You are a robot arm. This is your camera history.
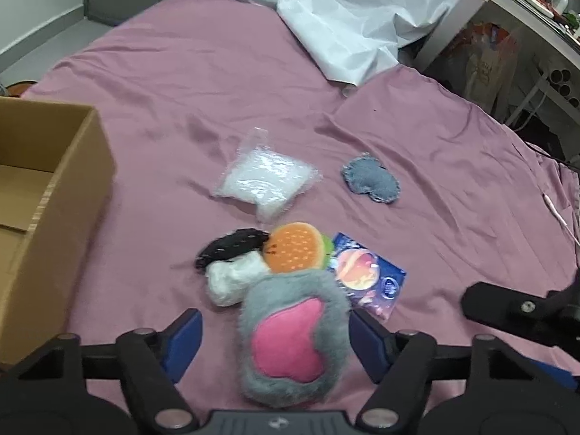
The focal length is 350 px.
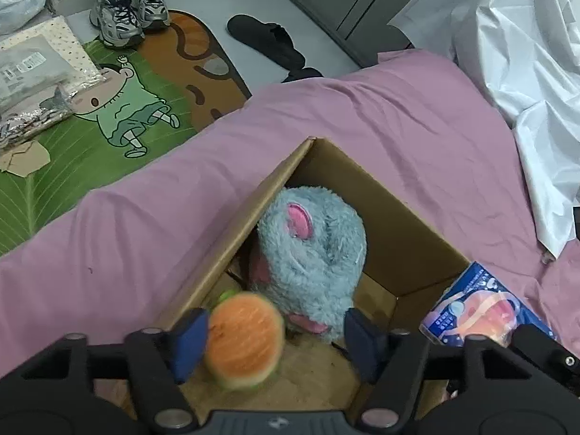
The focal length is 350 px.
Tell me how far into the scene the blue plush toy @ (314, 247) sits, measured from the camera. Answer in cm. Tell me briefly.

I'd estimate 21 centimeters.

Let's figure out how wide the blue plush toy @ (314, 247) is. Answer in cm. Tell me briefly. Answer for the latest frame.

About 7 centimeters.

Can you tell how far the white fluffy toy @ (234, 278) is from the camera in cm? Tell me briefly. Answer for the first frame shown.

Somewhere near 23 centimeters.

